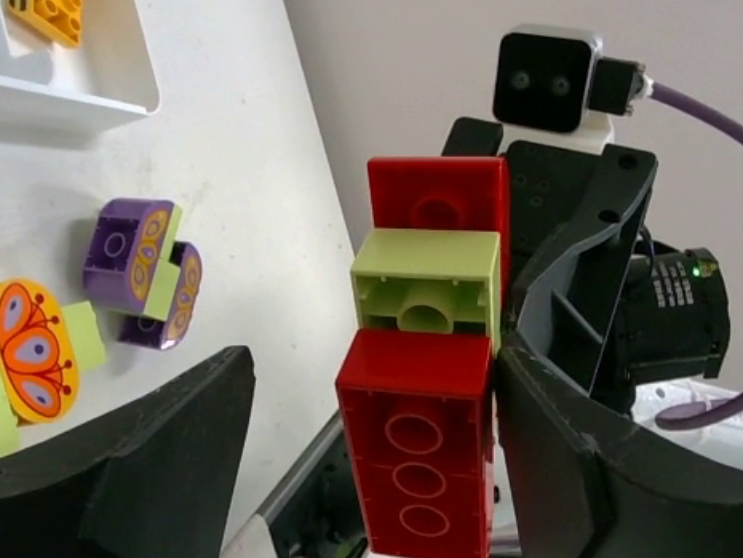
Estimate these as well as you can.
Treating the image as a 2D array with row 0 at the bottom, is the purple rounded brick located at <127, 242> in a higher-numbered row than the red block located at <414, 403>?

yes

Of the two upright gridlines in a rule-of-thirds overlay, which one, right or left, is more distant from the purple rounded brick located at <127, 242>?

right

If a robot that mixes up left and right were told to grab the one on the right in this view, which of the red block located at <414, 403> or the purple rounded brick located at <127, 242> would it grab?

the purple rounded brick

Counting pixel rows from the top of the image, which of the red block located at <414, 403> or the purple rounded brick located at <127, 242> has the lower row index?

the purple rounded brick

